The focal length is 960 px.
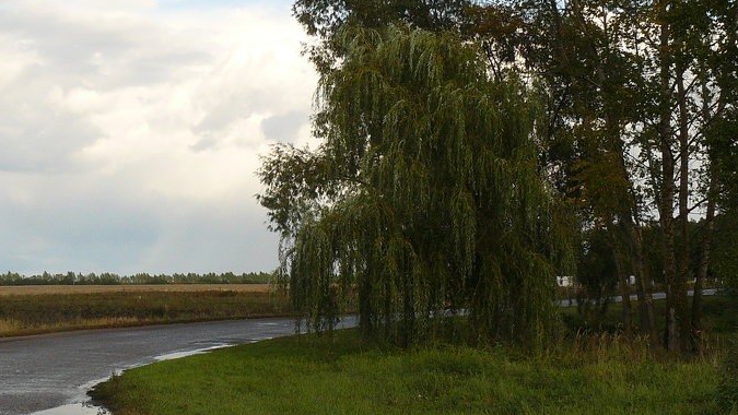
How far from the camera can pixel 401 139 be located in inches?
880

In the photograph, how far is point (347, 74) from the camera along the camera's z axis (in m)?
23.4

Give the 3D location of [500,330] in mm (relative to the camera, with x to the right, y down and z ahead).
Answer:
(2979, 2823, 22342)

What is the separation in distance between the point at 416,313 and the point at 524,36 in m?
11.9

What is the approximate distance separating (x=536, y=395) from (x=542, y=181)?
9.11m

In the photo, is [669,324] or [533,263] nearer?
[533,263]

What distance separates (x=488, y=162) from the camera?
22.0 metres

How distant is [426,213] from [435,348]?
3.30m

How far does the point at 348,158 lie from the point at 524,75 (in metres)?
5.45

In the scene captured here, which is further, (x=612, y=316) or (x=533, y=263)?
(x=612, y=316)

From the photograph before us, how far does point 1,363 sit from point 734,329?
1024 inches

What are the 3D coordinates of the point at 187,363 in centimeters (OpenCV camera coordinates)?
(-417, 358, 2170)

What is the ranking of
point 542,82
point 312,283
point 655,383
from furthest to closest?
point 542,82
point 312,283
point 655,383

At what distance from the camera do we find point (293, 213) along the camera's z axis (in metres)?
25.1

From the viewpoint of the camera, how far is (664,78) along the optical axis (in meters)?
24.0

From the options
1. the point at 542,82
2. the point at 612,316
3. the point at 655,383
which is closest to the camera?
the point at 655,383

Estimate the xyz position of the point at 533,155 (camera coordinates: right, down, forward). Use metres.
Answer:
(3.77, -1.20, 22.77)

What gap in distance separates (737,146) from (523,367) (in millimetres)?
8794

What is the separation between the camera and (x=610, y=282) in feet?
131

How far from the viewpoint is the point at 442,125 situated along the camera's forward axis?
22.2 m

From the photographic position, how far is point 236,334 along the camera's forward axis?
36614 mm

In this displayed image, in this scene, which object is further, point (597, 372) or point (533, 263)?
point (533, 263)

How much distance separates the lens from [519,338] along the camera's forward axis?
2208cm
